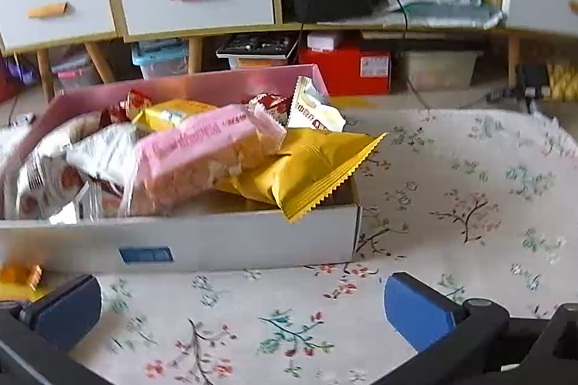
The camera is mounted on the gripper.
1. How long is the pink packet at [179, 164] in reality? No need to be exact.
About 9 centimeters.
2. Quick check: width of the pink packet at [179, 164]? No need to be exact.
About 4 centimeters.
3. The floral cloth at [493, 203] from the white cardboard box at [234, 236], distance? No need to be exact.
About 19 centimeters.
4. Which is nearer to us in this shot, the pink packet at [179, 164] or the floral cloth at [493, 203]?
The pink packet.
